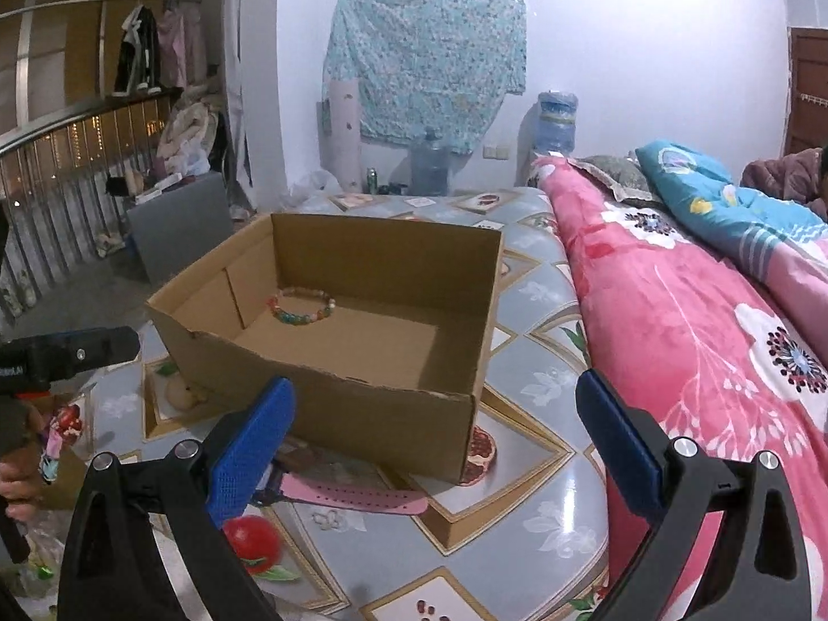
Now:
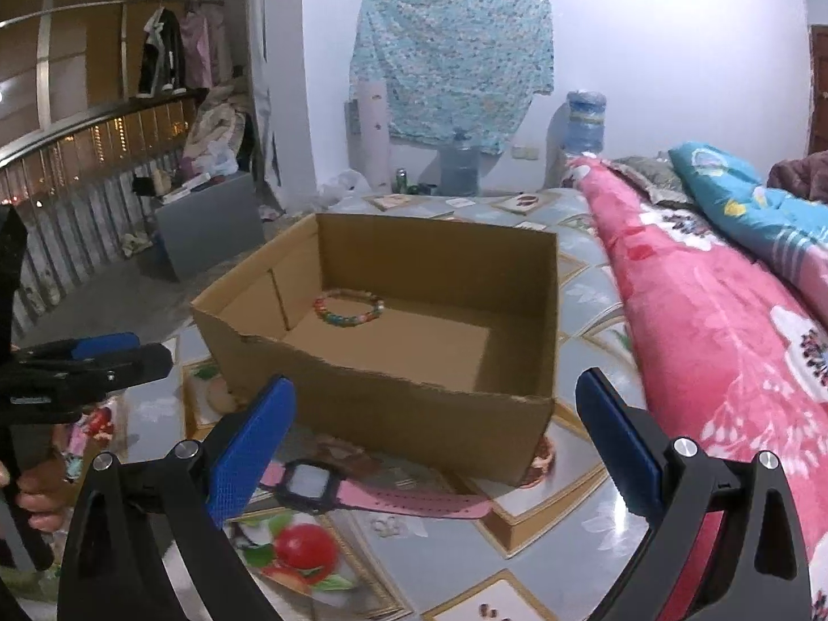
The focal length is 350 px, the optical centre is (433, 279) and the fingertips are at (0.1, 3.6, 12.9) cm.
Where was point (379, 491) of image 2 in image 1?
[320, 485]
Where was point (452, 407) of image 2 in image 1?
[393, 404]
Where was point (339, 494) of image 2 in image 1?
[282, 486]
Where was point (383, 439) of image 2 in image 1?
[326, 435]
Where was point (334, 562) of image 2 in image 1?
[278, 553]
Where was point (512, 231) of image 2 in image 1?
[463, 230]
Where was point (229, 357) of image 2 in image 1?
[184, 355]
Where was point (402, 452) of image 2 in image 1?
[343, 447]
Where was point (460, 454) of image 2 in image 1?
[399, 450]
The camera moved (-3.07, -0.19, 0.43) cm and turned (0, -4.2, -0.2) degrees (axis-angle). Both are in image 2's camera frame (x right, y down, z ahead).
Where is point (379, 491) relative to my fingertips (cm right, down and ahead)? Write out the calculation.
Same point in image 1: (320, 485)
Lens distortion: too large to triangulate
Estimated depth: about 23.4 cm
Right of the camera: about -4.2 cm
Down from the camera: about 16.5 cm
From the fingertips = (right, down, depth) - fingertips = (-4.2, 16.5, 23.4) - (0.1, 3.6, 12.9) = (-4.3, 12.9, 10.5) cm
Between the fingers? no
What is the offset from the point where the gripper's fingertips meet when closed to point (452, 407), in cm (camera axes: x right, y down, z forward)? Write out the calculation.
Same point in image 1: (393, 404)
Lens distortion: too large to triangulate
Estimated depth: about 19.5 cm
Right of the camera: about 1.2 cm
Down from the camera: about 7.5 cm
From the fingertips = (right, down, depth) - fingertips = (1.2, 7.5, 19.5) - (0.1, 3.6, 12.9) = (1.1, 3.9, 6.6) cm
Between the fingers? no
